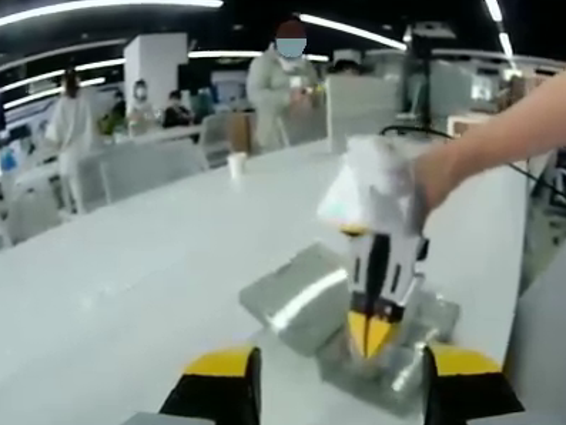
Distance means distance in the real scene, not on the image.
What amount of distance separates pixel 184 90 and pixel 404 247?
406.9 cm

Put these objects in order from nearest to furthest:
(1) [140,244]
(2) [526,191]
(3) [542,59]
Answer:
(1) [140,244]
(2) [526,191]
(3) [542,59]

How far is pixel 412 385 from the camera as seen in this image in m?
0.253

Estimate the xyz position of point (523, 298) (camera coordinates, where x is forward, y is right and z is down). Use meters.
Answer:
(0.345, 0.366, 0.135)

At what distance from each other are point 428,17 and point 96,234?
204.39 inches

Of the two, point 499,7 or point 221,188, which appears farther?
point 499,7

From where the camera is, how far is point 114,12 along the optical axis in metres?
3.355

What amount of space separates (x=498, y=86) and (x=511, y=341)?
206.51 inches

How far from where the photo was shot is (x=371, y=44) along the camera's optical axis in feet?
15.476

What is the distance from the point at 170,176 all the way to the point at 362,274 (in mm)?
1115

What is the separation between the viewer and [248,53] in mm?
4740

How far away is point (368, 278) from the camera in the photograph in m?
0.265

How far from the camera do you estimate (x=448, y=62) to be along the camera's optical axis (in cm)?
418.5

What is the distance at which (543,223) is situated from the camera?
1.852 metres

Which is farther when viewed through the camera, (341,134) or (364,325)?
(341,134)

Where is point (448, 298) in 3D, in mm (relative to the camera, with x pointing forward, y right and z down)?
(403, 251, 134)

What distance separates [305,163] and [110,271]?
36.26 inches

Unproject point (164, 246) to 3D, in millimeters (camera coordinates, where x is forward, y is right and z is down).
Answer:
(673, -280, 75)

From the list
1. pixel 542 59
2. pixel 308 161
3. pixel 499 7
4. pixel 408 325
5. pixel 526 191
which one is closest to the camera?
pixel 408 325

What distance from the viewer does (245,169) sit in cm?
127.2

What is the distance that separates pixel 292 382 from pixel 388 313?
0.150m

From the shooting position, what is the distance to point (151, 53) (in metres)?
4.154
